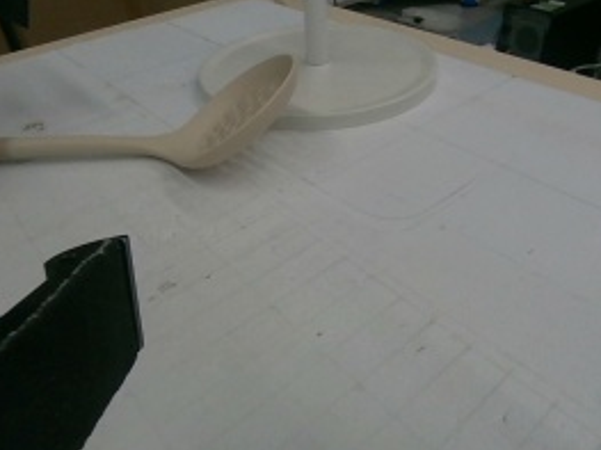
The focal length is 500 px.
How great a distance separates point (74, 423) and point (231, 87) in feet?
1.083

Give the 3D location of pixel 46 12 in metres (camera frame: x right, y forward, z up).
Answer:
(-0.851, 1.704, 0.715)

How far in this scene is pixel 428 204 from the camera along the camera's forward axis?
290mm

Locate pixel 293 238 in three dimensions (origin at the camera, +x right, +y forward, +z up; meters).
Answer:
(-0.003, 0.275, -0.008)

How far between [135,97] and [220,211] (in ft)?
0.642

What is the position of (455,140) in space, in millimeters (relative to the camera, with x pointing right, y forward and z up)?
(109, 344, 59)

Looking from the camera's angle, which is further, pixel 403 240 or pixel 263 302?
pixel 403 240

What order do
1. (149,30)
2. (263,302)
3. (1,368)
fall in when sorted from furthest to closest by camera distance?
1. (149,30)
2. (263,302)
3. (1,368)

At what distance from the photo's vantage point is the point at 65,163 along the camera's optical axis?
1.170 feet

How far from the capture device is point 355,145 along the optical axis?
350 millimetres

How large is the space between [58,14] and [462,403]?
1941mm

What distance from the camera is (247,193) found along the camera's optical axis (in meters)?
0.312

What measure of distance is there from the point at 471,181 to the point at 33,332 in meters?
0.282

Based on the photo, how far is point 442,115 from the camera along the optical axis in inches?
14.77

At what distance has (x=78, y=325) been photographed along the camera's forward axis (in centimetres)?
7.5

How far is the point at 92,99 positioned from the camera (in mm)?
439

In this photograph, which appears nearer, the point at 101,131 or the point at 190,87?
the point at 101,131

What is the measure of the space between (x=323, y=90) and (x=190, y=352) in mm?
251

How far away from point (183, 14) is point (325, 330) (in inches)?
20.81

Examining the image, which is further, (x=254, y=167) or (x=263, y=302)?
(x=254, y=167)

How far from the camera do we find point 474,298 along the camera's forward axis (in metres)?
0.232

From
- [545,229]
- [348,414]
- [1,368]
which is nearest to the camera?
[1,368]

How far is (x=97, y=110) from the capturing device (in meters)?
0.422
